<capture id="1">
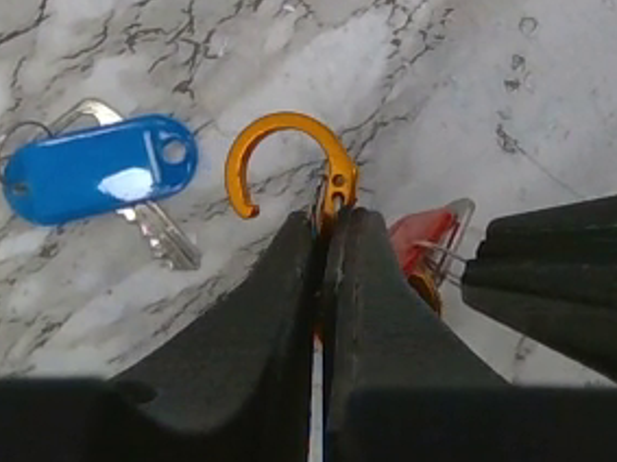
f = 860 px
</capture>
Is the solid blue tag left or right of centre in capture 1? left
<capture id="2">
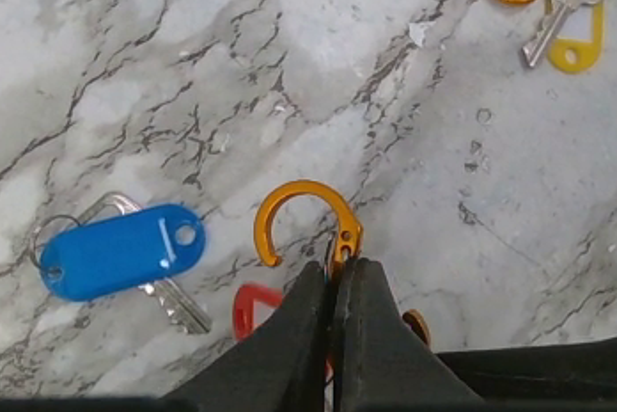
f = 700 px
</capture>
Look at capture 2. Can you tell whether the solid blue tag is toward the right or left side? left
